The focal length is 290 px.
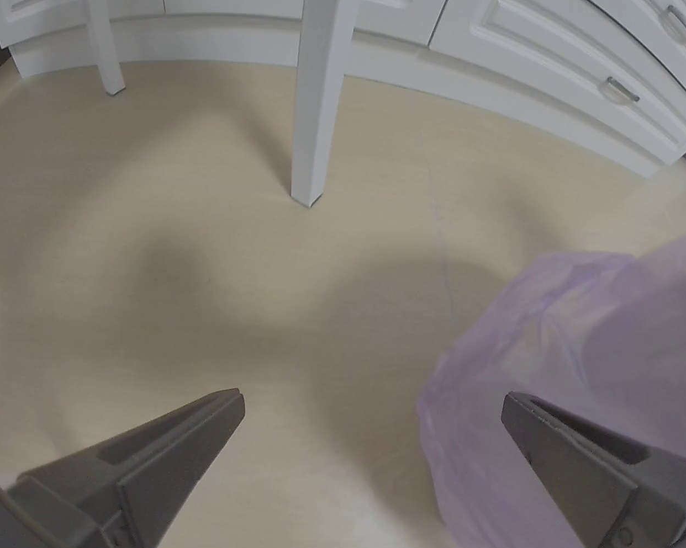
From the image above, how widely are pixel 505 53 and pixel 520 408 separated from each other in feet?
1.674

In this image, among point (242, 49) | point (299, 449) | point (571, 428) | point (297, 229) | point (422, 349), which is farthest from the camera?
point (242, 49)

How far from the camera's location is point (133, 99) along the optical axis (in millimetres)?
322

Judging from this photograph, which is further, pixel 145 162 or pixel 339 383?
pixel 145 162

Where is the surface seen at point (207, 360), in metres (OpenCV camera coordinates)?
(-0.108, 0.069, 0.215)

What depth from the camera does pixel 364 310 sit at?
254 mm

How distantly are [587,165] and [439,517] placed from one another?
0.677 meters

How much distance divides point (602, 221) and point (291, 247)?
529 mm

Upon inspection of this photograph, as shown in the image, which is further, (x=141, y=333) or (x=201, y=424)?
(x=141, y=333)

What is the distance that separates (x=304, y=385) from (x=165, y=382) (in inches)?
4.37

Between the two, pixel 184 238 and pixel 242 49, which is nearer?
pixel 184 238

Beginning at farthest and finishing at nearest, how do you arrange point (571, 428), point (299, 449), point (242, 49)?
point (242, 49), point (299, 449), point (571, 428)

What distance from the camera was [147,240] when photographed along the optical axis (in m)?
0.246

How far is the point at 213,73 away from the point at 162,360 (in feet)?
1.359

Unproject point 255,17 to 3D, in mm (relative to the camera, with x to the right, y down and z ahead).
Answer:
(-136, -367, 315)

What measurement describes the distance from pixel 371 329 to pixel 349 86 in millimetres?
379

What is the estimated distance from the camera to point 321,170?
0.256m

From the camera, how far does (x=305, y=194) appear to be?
274 millimetres

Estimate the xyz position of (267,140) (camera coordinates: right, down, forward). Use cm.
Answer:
(-9.4, -16.0, 32.3)

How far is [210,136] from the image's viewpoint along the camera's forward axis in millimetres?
312

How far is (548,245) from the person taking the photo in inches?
13.06

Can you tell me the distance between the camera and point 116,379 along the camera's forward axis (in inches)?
7.63

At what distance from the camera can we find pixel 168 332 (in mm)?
218
